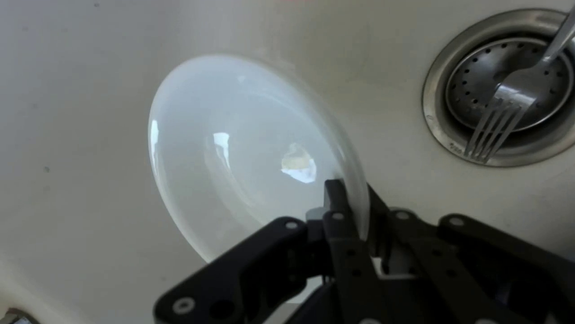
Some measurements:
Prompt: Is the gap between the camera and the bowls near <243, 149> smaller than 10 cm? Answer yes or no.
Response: no

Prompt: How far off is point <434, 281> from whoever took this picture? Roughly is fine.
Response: 8 cm

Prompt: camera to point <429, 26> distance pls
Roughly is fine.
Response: 24 cm

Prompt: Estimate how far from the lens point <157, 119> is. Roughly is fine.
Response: 19 cm

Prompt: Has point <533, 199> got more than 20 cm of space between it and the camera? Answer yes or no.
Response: yes

